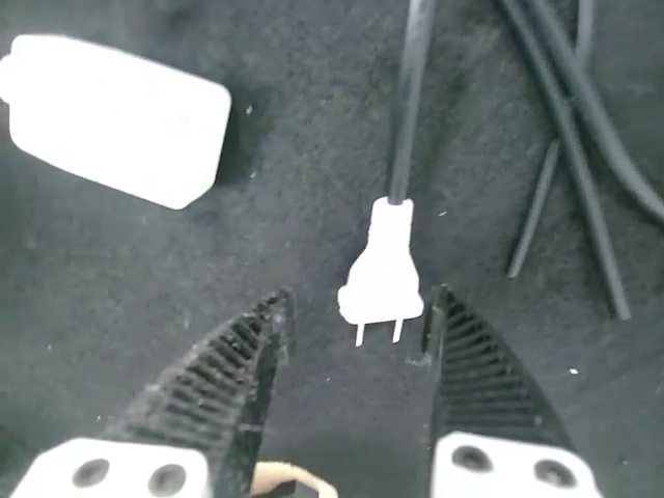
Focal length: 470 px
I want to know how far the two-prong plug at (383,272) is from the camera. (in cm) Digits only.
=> 13.8
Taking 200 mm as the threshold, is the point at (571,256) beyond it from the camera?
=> nope
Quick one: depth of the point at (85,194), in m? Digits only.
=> 0.139
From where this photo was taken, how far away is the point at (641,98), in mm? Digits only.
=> 126
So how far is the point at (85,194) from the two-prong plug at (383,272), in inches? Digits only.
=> 3.6
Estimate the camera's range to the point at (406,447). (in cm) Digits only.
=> 18.0
